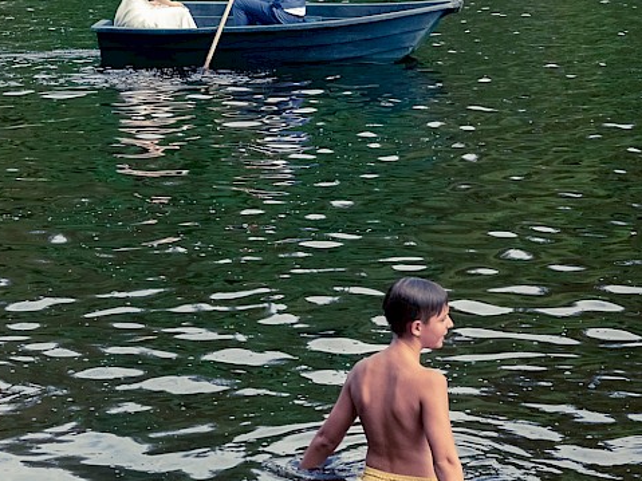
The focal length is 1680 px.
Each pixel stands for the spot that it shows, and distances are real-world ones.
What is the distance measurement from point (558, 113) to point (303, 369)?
1082cm

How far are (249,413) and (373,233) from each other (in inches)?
204

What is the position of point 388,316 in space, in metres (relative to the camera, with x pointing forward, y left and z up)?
(9.09, -0.36, -0.41)

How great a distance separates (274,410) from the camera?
11443 millimetres

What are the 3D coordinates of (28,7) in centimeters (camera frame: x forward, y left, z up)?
(3171, 553, 442)

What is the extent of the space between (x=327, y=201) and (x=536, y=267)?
3319mm

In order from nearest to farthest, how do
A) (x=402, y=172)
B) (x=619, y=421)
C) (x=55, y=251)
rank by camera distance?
1. (x=619, y=421)
2. (x=55, y=251)
3. (x=402, y=172)

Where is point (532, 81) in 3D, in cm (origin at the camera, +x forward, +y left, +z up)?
(2467, -312, 235)

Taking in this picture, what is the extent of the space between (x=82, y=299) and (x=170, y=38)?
11987mm

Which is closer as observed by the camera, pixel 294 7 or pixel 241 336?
pixel 241 336

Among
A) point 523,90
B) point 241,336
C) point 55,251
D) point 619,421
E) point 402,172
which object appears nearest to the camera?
point 619,421

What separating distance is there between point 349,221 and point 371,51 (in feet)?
31.9

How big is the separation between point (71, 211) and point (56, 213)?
7.6 inches

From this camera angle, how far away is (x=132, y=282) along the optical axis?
1472 cm

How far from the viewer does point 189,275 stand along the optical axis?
49.0 feet

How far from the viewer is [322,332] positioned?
13.3m

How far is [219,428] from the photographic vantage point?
1111cm

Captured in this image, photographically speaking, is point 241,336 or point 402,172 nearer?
point 241,336

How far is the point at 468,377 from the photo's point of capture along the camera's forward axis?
12093 mm

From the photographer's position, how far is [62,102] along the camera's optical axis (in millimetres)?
23473

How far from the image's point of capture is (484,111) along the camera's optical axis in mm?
22600

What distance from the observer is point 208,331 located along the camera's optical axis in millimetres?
13316

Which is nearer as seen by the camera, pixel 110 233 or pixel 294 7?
pixel 110 233
